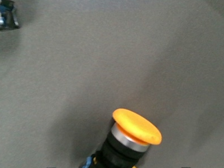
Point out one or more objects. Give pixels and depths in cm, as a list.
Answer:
- yellow button (116, 162): 14.3 cm

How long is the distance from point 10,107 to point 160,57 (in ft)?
0.376

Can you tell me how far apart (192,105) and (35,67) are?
0.123m

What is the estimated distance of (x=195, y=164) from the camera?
17.9cm

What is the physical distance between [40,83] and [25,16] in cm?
4.5

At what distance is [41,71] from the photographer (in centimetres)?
15.6

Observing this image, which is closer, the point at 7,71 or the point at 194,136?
the point at 7,71

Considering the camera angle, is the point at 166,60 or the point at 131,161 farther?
the point at 166,60

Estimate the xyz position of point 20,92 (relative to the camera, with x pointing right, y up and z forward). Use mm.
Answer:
(-64, -7, 156)

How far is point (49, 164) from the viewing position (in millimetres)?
166

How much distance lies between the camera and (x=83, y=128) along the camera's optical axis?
0.165 meters

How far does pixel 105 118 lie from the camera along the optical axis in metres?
0.165

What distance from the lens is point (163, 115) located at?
0.558 feet

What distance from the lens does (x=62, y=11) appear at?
152 millimetres

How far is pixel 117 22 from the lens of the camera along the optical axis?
157mm

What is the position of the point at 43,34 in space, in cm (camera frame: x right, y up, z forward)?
(-4.6, 3.3, 15.3)

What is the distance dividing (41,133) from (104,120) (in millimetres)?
47
